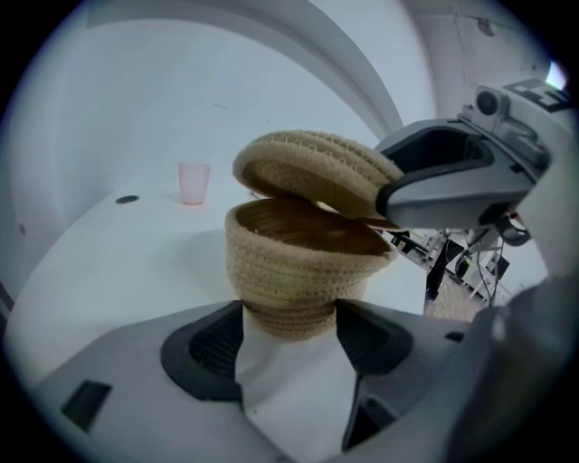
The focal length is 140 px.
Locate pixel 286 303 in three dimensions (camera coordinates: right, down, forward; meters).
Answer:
(-0.003, 0.048, 0.084)

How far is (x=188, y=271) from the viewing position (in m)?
0.13

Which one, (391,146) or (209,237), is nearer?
(391,146)

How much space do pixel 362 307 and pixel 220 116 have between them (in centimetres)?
54.3

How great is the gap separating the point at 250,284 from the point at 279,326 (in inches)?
1.75

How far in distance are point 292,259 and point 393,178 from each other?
0.224 feet

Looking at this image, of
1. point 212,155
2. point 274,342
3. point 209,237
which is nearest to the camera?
point 274,342

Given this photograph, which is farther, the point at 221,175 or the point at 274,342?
the point at 221,175

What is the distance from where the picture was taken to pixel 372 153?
57mm

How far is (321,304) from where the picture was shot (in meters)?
0.10

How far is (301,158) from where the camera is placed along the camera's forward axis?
0.196 feet

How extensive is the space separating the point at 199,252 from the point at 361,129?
100.3 centimetres

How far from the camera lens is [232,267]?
91 mm

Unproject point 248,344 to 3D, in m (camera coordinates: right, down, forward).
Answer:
(-0.036, 0.094, 0.090)

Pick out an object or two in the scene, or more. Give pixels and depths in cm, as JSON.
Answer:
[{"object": "round woven straw box", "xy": [291, 261], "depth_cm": 7.2}, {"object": "tilted woven straw lid", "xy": [312, 167], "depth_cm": 6.0}]

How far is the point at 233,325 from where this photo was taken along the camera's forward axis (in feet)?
0.22

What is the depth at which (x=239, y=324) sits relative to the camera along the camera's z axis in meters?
0.07

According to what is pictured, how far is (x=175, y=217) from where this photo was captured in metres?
0.22
